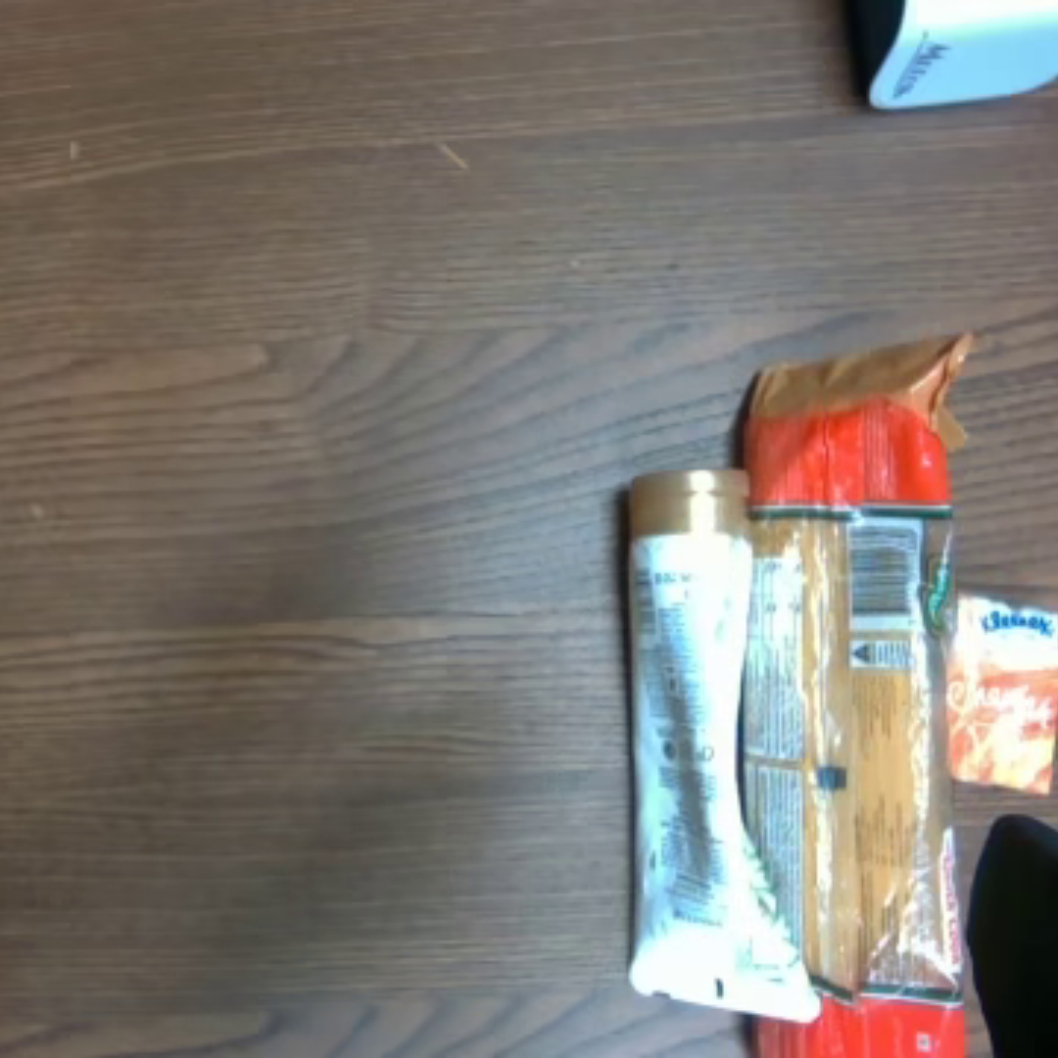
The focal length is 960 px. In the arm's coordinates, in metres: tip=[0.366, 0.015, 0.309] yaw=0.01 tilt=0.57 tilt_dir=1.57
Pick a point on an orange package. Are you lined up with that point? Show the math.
Orange package: pixel (1012, 636)
Where the gripper would land: (442, 693)
Offset right in the image ≈ 0.228 m
Offset up in the image ≈ 0.026 m
Image right, in the arm's axes = (cos(yaw), sin(yaw)) = (cos(0.01), sin(0.01)) = (1.000, 0.010)
Image up, in the arm's axes = (-sin(yaw), cos(yaw)) = (-0.010, 1.000)
Move = offset right × image right + offset up × image up = 0.228 × (1.000, 0.010) + 0.026 × (-0.010, 1.000) = (0.228, 0.028) m
Target = tip + move = (0.366, 0.015) + (0.228, 0.028) = (0.594, 0.043) m
Length of the move = √(0.228² + 0.028²) = 0.230 m
Lined up (within 0.02 m)? 0.230 ≥ 0.02, so no
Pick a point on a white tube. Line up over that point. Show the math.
White tube: pixel (718, 956)
Where the gripper would land: (442, 693)
Offset right in the image ≈ 0.105 m
Offset up in the image ≈ -0.096 m
Image right, in the arm's axes = (cos(yaw), sin(yaw)) = (cos(0.01), sin(0.01)) = (1.000, 0.010)
Image up, in the arm's axes = (-sin(yaw), cos(yaw)) = (-0.010, 1.000)
Move = offset right × image right + offset up × image up = 0.105 × (1.000, 0.010) + (-0.096) × (-0.010, 1.000) = (0.106, -0.095) m
Target = tip + move = (0.366, 0.015) + (0.106, -0.095) = (0.472, -0.080) m
Length of the move = √(0.106² + (-0.095)²) = 0.142 m
Lined up before moving (within 0.02 m)? 0.142 ≥ 0.02, so no
